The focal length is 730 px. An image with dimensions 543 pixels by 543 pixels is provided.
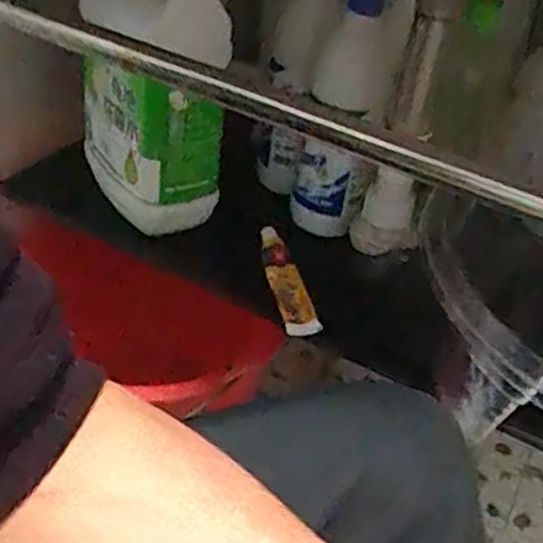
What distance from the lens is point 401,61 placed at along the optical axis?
60.8cm

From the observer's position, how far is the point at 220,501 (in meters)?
0.292

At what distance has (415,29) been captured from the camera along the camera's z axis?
0.565 metres

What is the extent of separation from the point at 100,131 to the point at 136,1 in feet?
0.367

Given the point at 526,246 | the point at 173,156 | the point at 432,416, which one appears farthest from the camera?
the point at 173,156

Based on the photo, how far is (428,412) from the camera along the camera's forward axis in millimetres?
399

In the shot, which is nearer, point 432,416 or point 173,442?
point 173,442

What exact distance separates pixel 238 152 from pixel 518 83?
0.939 feet

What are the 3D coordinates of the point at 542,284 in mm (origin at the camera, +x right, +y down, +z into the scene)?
(192, 9, 511)

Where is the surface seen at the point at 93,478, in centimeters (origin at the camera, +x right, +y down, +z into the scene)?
(-7.0, 8.1, 28.5)

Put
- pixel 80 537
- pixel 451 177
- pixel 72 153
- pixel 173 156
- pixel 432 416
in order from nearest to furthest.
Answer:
pixel 80 537 < pixel 451 177 < pixel 432 416 < pixel 173 156 < pixel 72 153

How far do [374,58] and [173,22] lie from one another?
0.172m

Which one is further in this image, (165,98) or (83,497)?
(165,98)

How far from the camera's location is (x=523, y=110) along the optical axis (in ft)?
2.416

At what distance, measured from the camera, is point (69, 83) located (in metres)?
0.660

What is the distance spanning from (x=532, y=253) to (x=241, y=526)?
31.9 cm

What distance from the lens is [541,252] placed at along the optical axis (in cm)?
50.8

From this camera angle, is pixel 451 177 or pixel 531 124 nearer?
pixel 451 177

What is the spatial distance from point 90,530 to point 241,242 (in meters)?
0.407

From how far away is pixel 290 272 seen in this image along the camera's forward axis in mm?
626

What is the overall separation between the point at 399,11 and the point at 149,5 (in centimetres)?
20.1

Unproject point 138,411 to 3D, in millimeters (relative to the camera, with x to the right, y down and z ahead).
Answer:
(-55, 58, 304)

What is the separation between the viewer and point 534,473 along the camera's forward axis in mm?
911
